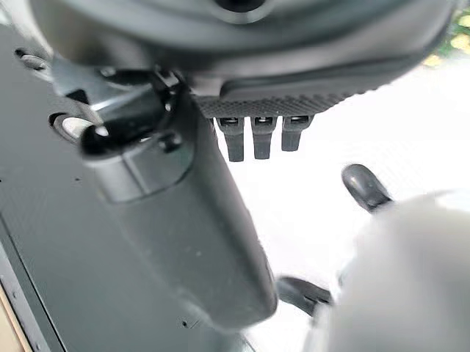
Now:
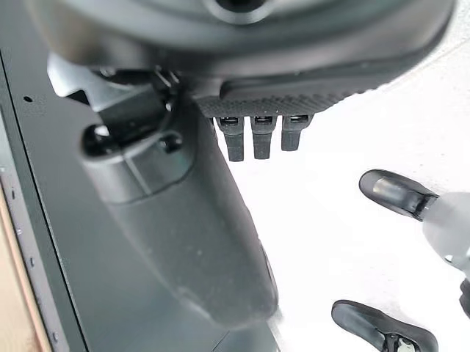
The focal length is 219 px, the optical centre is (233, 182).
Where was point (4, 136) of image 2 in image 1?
out of view
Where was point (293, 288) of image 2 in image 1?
hidden
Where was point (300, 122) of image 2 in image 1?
on the gripper
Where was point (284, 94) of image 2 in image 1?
on the gripper
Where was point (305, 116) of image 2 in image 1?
on the gripper
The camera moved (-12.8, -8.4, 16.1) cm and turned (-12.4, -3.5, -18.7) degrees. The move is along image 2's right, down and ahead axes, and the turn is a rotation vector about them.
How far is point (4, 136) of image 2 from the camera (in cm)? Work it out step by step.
In image 1: out of view, so can't triangulate
Depth by eye ≈ 30.9 cm
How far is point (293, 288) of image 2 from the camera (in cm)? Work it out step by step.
In image 1: hidden, so can't triangulate
Depth by eye ≈ 55.5 cm
